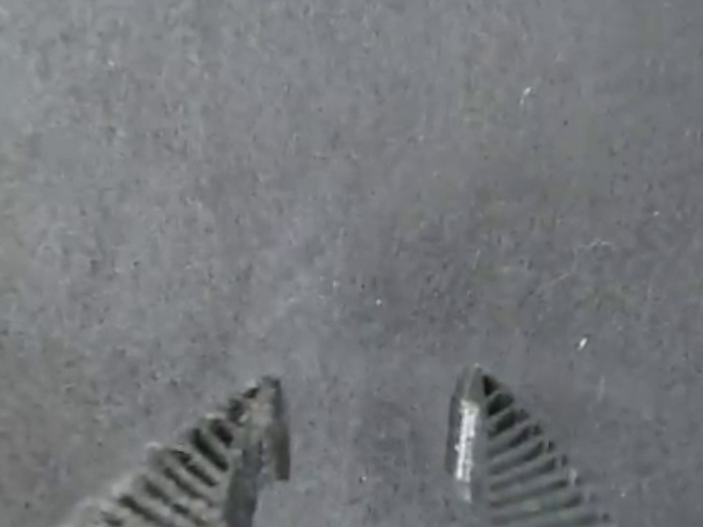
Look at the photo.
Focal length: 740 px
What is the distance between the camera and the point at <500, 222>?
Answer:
Maybe 14.0 centimetres.
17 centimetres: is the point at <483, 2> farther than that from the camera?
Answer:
no
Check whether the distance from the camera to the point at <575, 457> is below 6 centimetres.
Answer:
no
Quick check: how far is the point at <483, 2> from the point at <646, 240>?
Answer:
5.3 centimetres or so.
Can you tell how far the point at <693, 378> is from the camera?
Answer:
Close to 14.0 centimetres.
